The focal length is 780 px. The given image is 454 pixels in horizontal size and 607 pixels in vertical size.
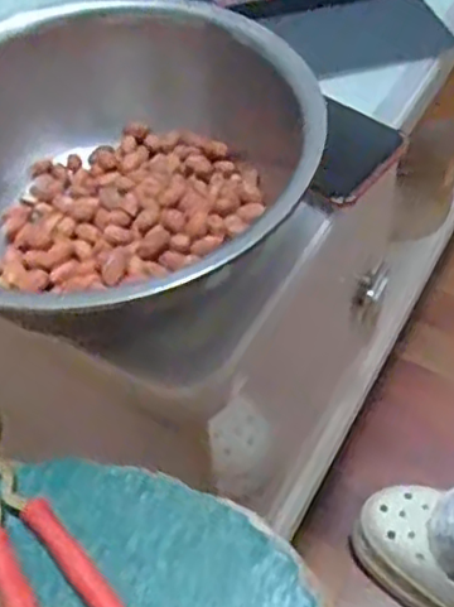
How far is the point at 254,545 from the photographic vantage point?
0.352 m

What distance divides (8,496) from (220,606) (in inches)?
4.25

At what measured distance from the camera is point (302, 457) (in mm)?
819

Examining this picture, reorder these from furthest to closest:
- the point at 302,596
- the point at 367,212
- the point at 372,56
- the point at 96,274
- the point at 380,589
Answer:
the point at 367,212 → the point at 380,589 → the point at 372,56 → the point at 96,274 → the point at 302,596

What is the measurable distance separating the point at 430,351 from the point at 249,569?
2.045 feet

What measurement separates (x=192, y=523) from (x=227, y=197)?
0.576 ft

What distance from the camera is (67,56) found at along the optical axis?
0.467m

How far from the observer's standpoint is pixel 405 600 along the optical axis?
0.756 m

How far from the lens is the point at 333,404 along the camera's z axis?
819mm

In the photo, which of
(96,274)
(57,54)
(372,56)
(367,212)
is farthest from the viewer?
(367,212)

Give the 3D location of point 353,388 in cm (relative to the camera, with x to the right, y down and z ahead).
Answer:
(13.3, 8.8, 81.8)

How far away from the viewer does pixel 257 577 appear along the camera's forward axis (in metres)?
0.344

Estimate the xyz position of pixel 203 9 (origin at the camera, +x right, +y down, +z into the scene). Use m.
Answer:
(-0.014, -0.171, 0.441)

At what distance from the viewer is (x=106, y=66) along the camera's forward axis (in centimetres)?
47.1

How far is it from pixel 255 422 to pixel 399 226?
276 mm

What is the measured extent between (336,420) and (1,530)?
1.659ft

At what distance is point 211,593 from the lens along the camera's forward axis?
0.342 meters

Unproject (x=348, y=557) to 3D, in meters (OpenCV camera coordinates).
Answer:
(0.122, 0.250, 0.788)

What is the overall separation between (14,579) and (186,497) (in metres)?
0.080

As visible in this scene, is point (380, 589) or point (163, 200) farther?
point (380, 589)

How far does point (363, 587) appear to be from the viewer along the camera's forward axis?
775mm

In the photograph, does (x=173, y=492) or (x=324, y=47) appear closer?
(x=173, y=492)

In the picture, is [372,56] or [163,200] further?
[372,56]
